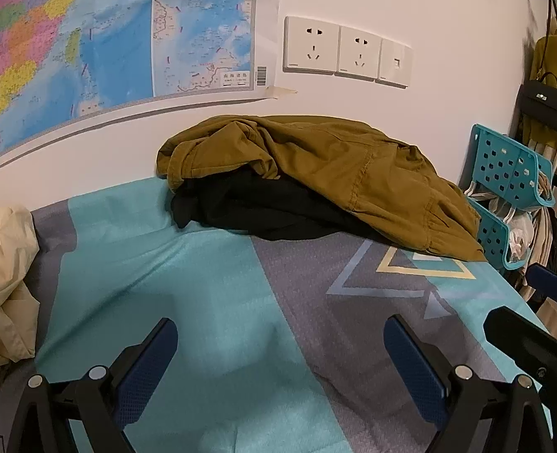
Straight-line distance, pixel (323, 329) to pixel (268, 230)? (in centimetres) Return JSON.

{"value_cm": 13.3}

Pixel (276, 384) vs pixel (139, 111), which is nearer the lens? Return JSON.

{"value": "pixel (276, 384)"}

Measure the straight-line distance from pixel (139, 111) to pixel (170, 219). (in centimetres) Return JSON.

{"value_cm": 15.4}

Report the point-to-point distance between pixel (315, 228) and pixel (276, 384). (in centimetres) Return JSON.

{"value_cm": 18.2}

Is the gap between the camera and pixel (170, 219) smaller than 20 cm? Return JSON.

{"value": false}

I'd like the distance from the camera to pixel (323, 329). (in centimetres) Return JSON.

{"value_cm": 21.3}

